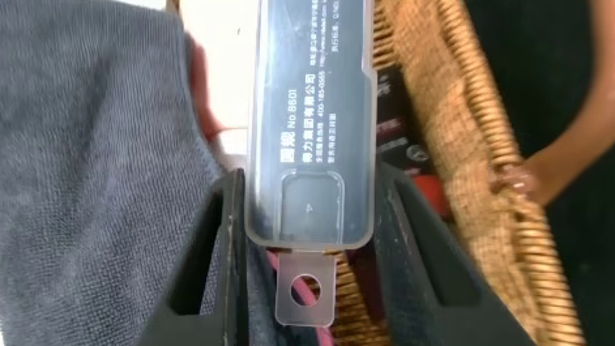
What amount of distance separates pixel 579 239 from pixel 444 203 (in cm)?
9.2

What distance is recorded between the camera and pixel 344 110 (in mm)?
115

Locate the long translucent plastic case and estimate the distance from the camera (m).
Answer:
(311, 80), 0.116 m

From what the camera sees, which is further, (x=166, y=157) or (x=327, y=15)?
(x=166, y=157)

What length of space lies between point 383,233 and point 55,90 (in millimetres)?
136

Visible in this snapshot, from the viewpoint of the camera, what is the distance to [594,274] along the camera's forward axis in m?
0.213

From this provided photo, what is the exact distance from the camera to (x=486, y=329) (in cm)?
7.6

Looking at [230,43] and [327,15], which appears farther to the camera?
[230,43]

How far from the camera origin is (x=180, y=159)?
0.508 feet

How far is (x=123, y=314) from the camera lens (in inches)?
5.16

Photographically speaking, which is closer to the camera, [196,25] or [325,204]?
[325,204]

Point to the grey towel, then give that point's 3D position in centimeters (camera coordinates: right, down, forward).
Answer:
[85, 158], at (-8.2, -0.5, 15.0)

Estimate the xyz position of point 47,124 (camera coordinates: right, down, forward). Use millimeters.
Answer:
(-97, -18, 150)

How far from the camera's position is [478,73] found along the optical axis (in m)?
0.174

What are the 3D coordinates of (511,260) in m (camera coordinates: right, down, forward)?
(0.073, 0.032, 0.157)

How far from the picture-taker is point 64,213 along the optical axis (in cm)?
13.8

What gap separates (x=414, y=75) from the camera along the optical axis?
0.219m
